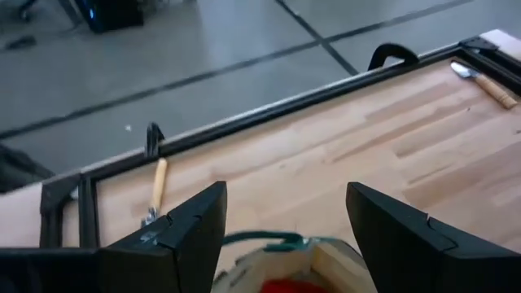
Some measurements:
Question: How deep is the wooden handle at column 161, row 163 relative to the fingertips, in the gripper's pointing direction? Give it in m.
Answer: 0.333

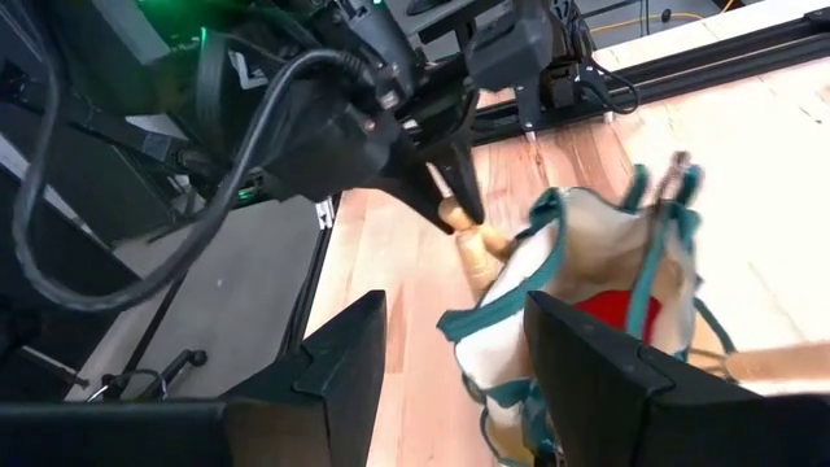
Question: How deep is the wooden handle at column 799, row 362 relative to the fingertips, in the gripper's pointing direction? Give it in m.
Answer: 0.167

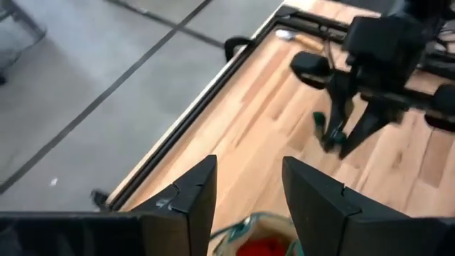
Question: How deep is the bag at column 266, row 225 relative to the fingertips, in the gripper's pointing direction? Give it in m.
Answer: 0.217

